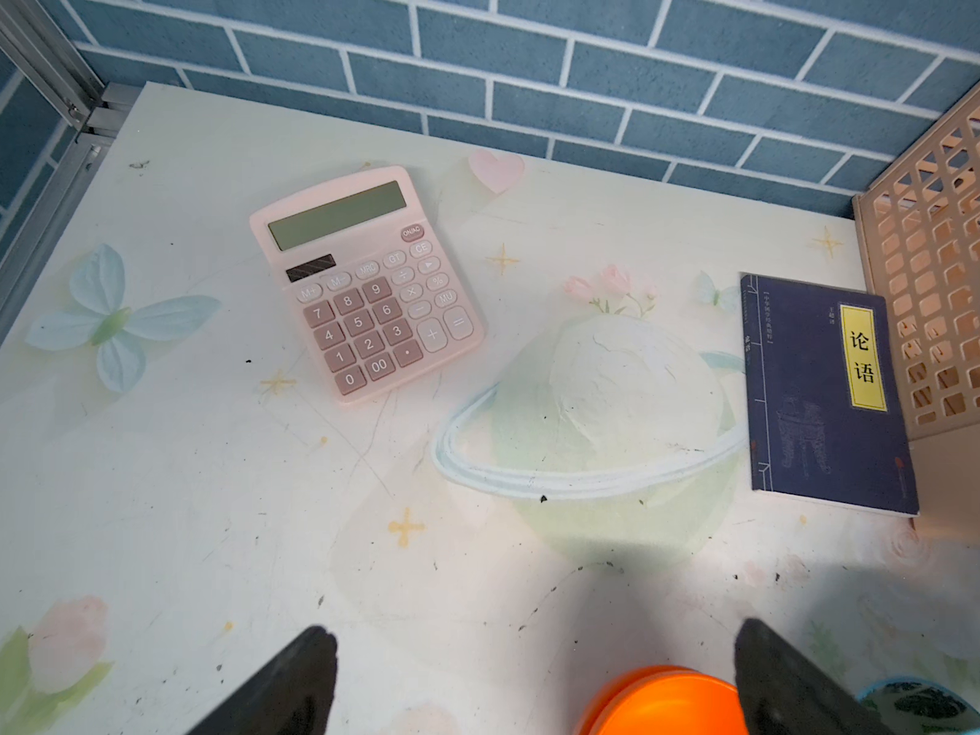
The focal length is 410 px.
The approach-axis offset between the TCP and the pink calculator seen at (376, 298) is 234 millimeters.
The sideways and vertical offset from the gripper's axis to the pink calculator seen at (376, 298) is 114 millimeters to the left and 11 millimeters up.
The distance between the camera and the navy book seen at (830, 451) comes out to 330 millimeters.
You point straight at the leaf-print bowl seen at (916, 707) after moving 231 millimeters to the right and 181 millimeters down.
Along the camera's viewing axis, the leaf-print bowl seen at (916, 707) is 248 millimeters out.
For the fingers to line up with the navy book seen at (830, 451), the hand should shift 238 millimeters to the right.
